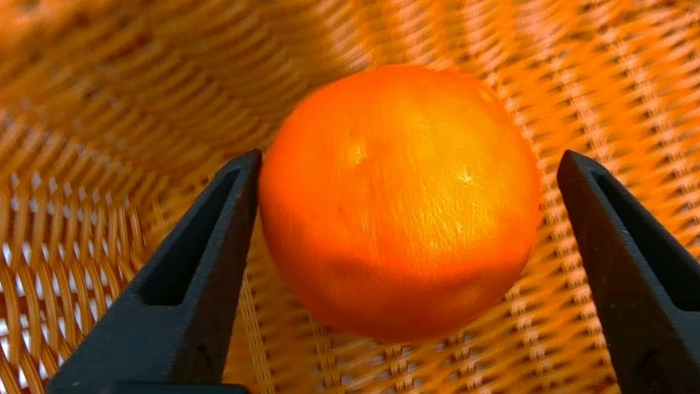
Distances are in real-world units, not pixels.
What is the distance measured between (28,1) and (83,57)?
18 mm

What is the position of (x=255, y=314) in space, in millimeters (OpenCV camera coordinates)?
(-36, 45, 179)

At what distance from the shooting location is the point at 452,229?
0.312 ft

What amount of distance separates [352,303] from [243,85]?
0.088 meters

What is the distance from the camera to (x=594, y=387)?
6.17 inches

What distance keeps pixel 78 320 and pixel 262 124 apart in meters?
0.092

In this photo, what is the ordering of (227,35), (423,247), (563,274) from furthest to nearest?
(563,274) → (227,35) → (423,247)

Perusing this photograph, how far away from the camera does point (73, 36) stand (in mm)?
120

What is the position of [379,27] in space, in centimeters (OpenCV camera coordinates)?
(1.0, -5.5, 14.8)

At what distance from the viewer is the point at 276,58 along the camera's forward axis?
14.9cm

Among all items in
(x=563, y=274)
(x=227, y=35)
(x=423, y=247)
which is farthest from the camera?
(x=563, y=274)

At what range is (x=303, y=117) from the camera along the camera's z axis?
11.2 cm

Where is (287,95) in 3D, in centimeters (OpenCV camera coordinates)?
(-2.3, -3.7, 16.6)

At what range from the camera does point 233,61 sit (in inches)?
5.68

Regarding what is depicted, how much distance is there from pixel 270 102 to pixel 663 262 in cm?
13.0

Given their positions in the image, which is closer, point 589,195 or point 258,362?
point 589,195

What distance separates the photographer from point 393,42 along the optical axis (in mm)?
155

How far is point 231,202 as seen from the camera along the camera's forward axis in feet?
0.335

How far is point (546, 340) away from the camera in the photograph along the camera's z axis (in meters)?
0.161

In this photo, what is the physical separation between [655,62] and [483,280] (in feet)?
0.407

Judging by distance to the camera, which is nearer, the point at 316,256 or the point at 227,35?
the point at 316,256

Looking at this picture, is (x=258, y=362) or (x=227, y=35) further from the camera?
(x=258, y=362)

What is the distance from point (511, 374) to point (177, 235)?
5.00 inches
